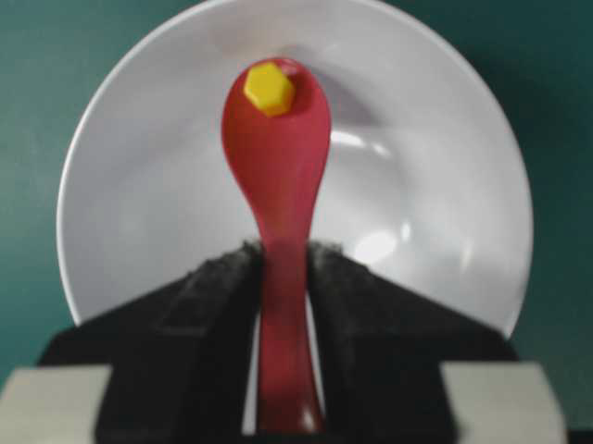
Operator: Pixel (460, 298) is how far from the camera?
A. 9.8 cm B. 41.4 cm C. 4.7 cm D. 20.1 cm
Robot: D. 20.1 cm
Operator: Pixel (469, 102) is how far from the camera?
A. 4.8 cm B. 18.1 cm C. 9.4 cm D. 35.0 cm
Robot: B. 18.1 cm
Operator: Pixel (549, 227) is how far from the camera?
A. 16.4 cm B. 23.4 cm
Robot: B. 23.4 cm
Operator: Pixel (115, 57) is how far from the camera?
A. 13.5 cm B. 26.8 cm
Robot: B. 26.8 cm
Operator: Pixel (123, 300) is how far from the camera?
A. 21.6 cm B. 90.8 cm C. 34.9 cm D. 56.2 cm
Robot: A. 21.6 cm
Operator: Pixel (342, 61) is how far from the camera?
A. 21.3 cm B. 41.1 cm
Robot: A. 21.3 cm
